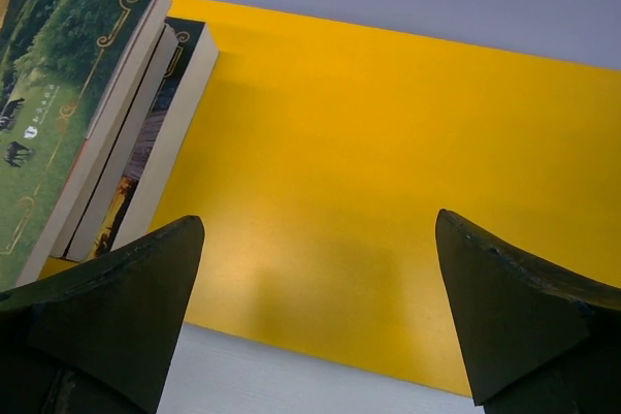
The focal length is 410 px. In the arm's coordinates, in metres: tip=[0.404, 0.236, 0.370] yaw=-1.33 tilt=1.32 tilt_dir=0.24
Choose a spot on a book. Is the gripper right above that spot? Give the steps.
Book: at (80, 29)
Going straight down, the gripper lands at: (326, 262)
Offset right in the image ≈ -0.104 m
Offset up in the image ≈ 0.085 m
Image right, in the arm's axes = (cos(yaw), sin(yaw)) = (cos(-1.33), sin(-1.33)) = (0.238, -0.971)
Image up, in the arm's axes = (-sin(yaw), cos(yaw)) = (0.971, 0.238)
Move = offset right × image right + offset up × image up = -0.104 × (0.238, -0.971) + 0.085 × (0.971, 0.238) = (0.058, 0.121) m
Goal = tip + move = (0.404, 0.236) + (0.058, 0.121) = (0.462, 0.357) m
Length of the move = √(0.058² + 0.121²) = 0.134 m
Lined up (within 0.02 m)? 0.134 ≥ 0.02, so no
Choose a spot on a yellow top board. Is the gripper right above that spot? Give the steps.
Yellow top board: at (335, 132)
Going straight down, the gripper lands at: (326, 262)
Offset right in the image ≈ 0.006 m
Offset up in the image ≈ 0.074 m
Image right, in the arm's axes = (cos(yaw), sin(yaw)) = (cos(-1.33), sin(-1.33)) = (0.238, -0.971)
Image up, in the arm's axes = (-sin(yaw), cos(yaw)) = (0.971, 0.238)
Move = offset right × image right + offset up × image up = 0.006 × (0.238, -0.971) + 0.074 × (0.971, 0.238) = (0.073, 0.012) m
Goal = tip + move = (0.404, 0.236) + (0.073, 0.012) = (0.477, 0.248) m
Length of the move = √(0.073² + 0.012²) = 0.074 m
Lined up (within 0.02 m)? 0.074 ≥ 0.02, so no
